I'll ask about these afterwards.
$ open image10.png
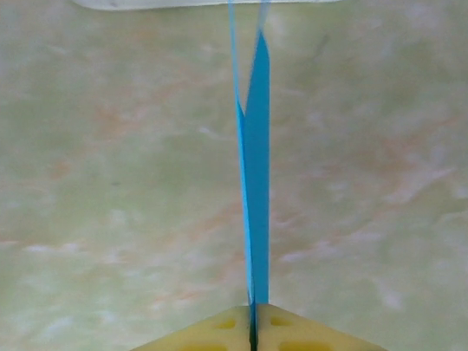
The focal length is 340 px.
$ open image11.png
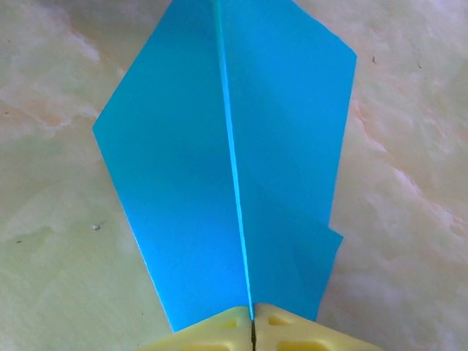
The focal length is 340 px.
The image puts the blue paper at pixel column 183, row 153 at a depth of 5.2 in.
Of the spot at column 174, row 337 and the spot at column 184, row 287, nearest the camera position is the spot at column 174, row 337.
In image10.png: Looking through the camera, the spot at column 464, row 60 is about 10.1 in away.
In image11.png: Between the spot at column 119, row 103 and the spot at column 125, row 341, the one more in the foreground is the spot at column 125, row 341.
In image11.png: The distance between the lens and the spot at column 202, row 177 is 5.1 in.
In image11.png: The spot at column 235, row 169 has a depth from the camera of 5.2 in.
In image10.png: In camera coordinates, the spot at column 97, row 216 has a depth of 9.5 in.
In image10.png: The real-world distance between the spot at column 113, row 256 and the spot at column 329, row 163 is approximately 6.6 in.
